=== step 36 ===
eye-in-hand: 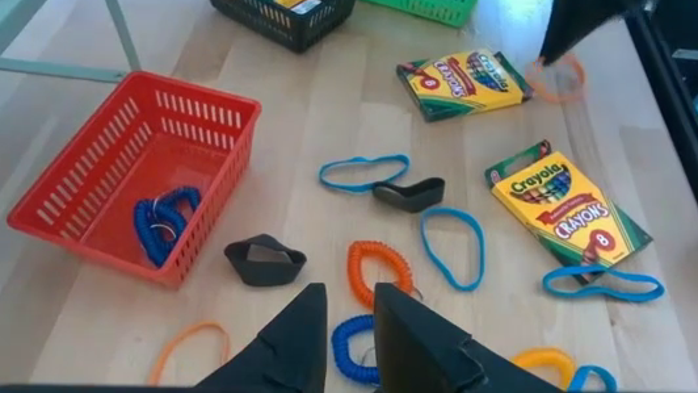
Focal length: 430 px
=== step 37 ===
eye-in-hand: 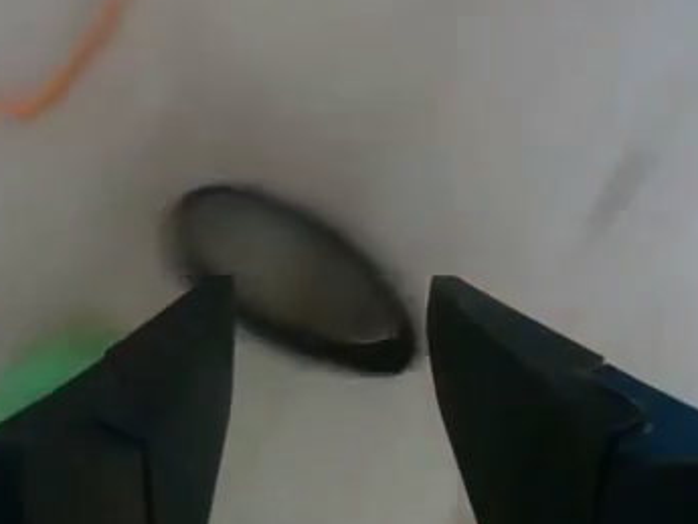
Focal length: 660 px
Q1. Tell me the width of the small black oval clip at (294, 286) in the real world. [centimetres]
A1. Somewhere near 2.7 cm.

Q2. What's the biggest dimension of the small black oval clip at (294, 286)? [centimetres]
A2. around 5.9 cm

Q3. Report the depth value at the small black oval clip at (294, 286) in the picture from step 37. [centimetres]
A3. I'd say 13.8 cm.

